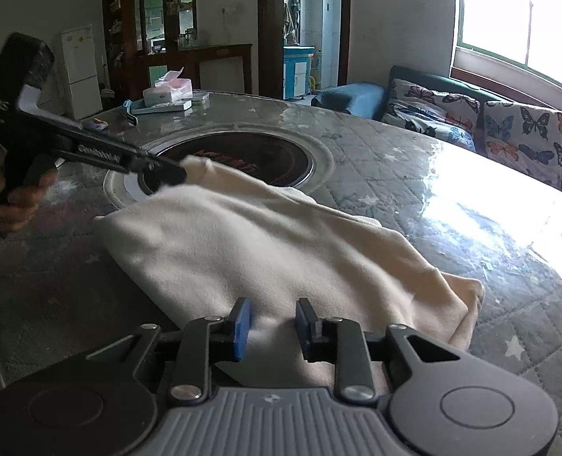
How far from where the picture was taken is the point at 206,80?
251.8 cm

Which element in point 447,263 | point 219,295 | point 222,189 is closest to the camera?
point 219,295

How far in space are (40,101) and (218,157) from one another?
14.180ft

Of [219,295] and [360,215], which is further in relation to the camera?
[360,215]

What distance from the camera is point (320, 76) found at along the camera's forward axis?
3.955 m

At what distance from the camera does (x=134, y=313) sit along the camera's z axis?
17.6 centimetres

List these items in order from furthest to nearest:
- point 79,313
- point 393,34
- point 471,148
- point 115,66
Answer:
point 115,66, point 393,34, point 471,148, point 79,313

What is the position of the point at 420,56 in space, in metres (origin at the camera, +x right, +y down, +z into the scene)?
(0.954, -1.174, 1.572)

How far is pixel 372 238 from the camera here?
0.213 m

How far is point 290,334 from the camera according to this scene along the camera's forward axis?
0.434 feet

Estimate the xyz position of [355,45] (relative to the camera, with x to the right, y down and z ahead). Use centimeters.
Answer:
(55.5, -133.6, 178.4)

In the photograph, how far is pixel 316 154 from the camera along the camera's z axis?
1.301ft

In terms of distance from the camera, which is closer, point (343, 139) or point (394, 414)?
point (394, 414)

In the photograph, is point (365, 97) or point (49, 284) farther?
point (365, 97)

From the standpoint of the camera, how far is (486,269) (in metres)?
0.215

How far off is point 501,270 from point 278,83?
2.707m

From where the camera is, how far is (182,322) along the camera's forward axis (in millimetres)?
134

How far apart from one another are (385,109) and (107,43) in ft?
13.924

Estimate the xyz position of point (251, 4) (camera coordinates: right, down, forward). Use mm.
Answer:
(-246, -1969, 1992)

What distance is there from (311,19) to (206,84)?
7.282ft

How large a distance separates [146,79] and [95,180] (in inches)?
143.89

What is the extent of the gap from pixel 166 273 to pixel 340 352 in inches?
4.59

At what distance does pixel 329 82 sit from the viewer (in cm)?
399.8
